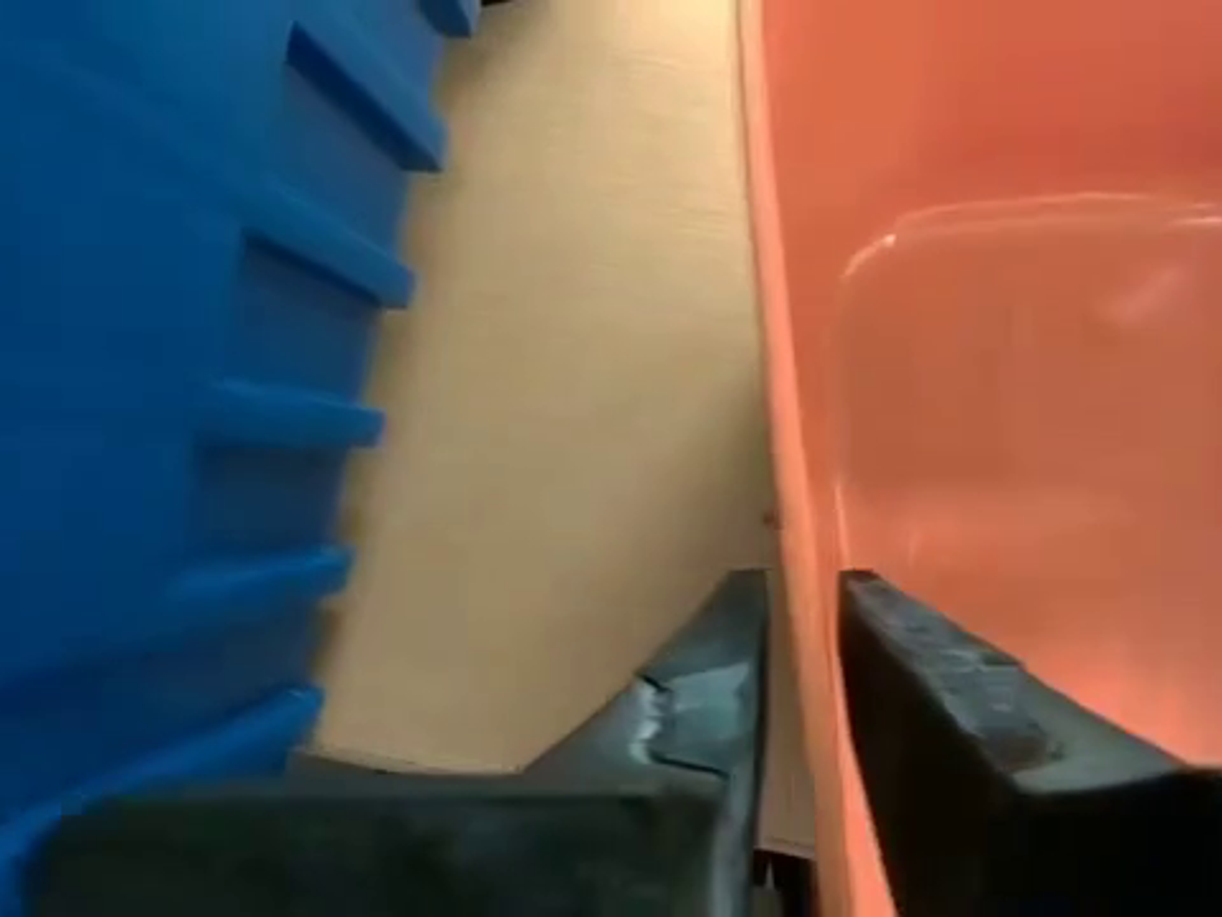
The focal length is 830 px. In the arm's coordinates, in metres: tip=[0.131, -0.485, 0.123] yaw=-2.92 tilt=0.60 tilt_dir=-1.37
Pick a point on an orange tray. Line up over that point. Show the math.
Orange tray: pixel (1121, 459)
Where the gripper would land: (765, 628)
Offset right in the picture ≈ 0.087 m
Offset up in the picture ≈ 0.040 m
Picture right, in the arm's axes = (cos(yaw), sin(yaw)) = (cos(-2.92), sin(-2.92)) = (-0.976, -0.220)
Picture up, in the arm's axes = (-sin(yaw), cos(yaw)) = (0.220, -0.976)
Move = offset right × picture right + offset up × picture up = 0.087 × (-0.976, -0.220) + 0.040 × (0.220, -0.976) = (-0.076, -0.058) m
New position = tip + move = (0.131, -0.485) + (-0.076, -0.058) = (0.055, -0.543) m
Length of the move = √((-0.076)² + (-0.058)²) = 0.096 m
Lined up already (within 0.02 m)? 0.096 ≥ 0.02, so no
